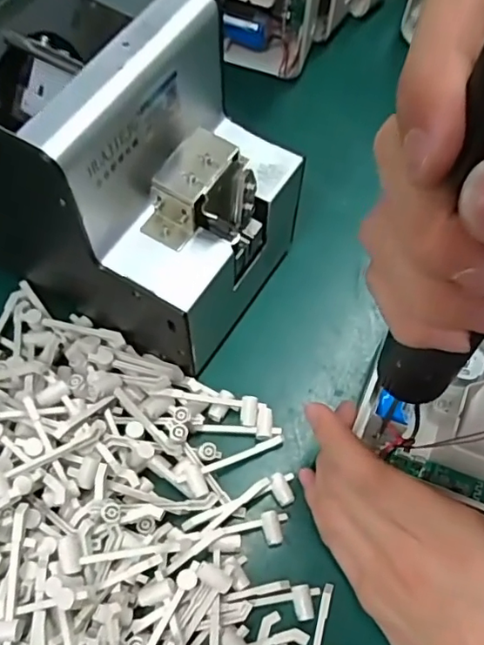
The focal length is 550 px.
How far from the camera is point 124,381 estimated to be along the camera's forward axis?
1.080 feet

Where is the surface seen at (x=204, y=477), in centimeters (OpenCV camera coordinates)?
(-2.2, 9.3, 30.3)

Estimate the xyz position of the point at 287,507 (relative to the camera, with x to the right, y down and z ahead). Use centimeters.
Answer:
(2.7, 11.2, 30.4)

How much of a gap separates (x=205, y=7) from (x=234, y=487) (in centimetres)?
24.6

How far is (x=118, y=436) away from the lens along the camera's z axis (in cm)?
30.9

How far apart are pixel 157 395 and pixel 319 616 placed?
6.08 inches

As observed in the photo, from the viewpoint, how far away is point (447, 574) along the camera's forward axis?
225mm

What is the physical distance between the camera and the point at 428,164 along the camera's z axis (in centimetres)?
14.0

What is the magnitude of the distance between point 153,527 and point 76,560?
0.05 m

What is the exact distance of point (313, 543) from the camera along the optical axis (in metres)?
0.29

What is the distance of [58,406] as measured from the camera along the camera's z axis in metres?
0.31

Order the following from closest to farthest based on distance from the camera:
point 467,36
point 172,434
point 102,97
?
point 467,36
point 102,97
point 172,434

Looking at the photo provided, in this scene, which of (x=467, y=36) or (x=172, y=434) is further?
(x=172, y=434)

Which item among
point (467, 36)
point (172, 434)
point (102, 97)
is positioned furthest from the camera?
point (172, 434)

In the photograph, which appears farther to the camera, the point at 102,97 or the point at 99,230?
the point at 99,230

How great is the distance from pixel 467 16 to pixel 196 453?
239 millimetres

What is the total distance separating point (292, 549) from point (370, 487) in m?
0.08

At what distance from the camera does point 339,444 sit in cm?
25.6

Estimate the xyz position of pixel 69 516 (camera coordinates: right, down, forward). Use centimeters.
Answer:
(-9.4, 10.8, 28.2)

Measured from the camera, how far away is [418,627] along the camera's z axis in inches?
9.46

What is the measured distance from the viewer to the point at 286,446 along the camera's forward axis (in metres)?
0.33

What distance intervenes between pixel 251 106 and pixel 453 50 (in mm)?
359
